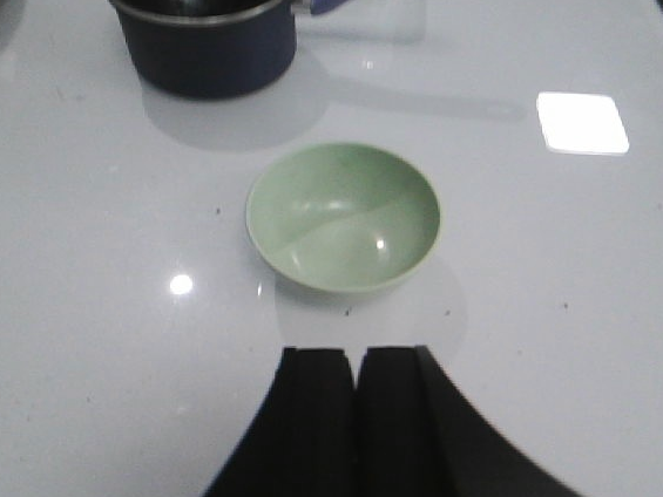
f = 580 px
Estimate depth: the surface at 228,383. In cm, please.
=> approx. 38.1 centimeters
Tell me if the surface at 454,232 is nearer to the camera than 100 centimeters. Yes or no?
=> yes
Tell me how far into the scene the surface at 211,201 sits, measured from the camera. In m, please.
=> approx. 0.471 meters
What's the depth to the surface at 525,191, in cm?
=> approx. 48.8 centimeters
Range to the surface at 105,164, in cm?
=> approx. 49.0 centimeters
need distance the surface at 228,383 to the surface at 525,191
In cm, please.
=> approx. 29.0 centimeters
